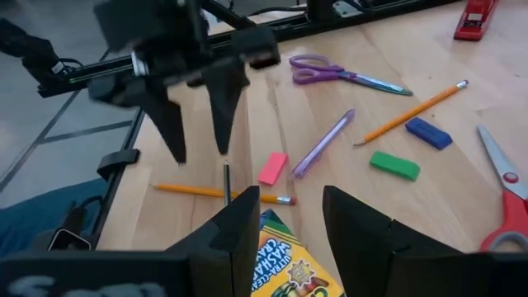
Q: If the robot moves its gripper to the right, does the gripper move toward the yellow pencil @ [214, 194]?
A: Nope
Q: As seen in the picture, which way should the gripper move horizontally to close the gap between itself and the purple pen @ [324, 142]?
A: Right
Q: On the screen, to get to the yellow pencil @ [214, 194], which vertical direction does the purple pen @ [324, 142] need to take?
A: Down
